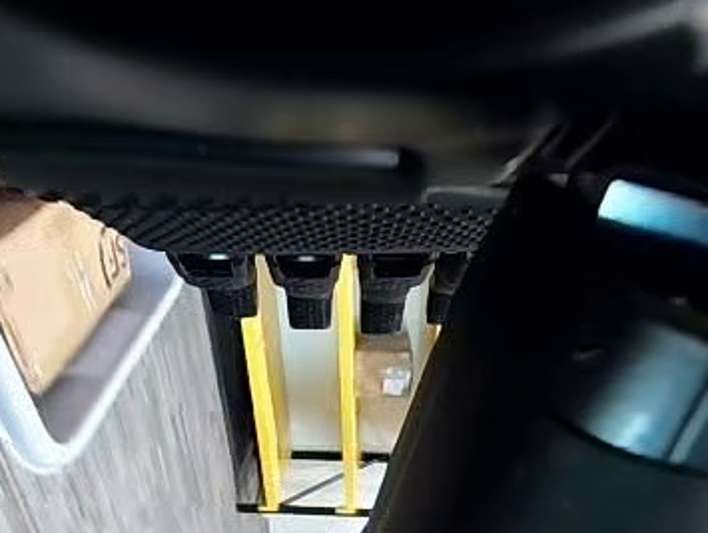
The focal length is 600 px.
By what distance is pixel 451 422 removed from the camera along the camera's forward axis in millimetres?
75

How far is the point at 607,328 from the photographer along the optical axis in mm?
65

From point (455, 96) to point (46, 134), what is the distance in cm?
4.2

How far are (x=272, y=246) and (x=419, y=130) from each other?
42 mm

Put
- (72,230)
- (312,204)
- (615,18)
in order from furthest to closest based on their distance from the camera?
1. (72,230)
2. (312,204)
3. (615,18)

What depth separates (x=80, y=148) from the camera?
68mm

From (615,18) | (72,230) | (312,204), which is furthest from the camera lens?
(72,230)

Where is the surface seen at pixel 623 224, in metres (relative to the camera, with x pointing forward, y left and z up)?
(0.065, -0.028, 0.004)

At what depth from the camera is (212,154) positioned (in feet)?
0.22

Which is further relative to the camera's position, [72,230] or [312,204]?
[72,230]

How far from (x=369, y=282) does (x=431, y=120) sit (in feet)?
0.26

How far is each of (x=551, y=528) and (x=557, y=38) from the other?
0.05m

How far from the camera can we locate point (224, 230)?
94mm

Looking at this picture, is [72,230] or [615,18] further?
[72,230]

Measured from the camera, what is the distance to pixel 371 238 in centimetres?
9.4

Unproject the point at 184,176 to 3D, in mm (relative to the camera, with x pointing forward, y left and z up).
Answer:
(69, 19, 9)

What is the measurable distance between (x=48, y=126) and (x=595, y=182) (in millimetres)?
57

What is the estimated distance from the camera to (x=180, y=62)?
6.0 centimetres

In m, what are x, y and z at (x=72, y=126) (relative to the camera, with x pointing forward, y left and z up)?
(0.066, 0.029, 0.014)

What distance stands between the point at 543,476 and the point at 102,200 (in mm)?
63

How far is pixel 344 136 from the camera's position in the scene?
6.3 cm

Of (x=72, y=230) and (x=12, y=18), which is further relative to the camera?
(x=72, y=230)

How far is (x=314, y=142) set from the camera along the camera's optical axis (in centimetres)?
6.4
